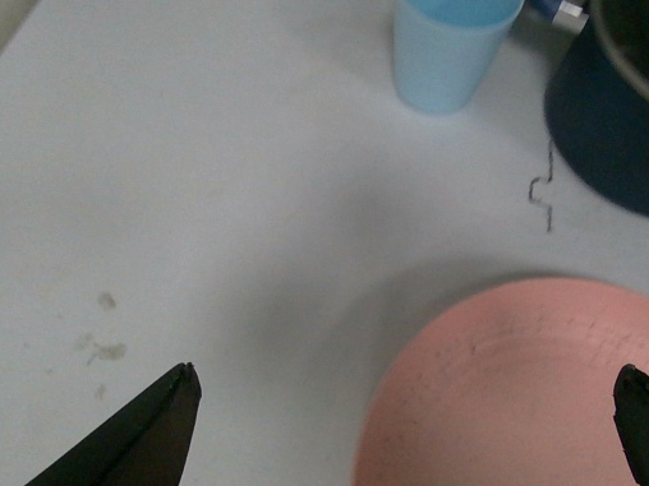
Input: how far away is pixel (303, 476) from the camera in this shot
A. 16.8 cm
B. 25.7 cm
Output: B.
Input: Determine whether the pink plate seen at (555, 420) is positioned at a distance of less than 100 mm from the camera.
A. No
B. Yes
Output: A.
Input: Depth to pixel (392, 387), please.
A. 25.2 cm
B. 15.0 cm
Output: A.
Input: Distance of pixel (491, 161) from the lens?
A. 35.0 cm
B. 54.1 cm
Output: A.
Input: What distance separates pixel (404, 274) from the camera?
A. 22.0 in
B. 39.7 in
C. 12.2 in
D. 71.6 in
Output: C.
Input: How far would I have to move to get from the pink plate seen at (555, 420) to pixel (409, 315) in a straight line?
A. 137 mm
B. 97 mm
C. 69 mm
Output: B.
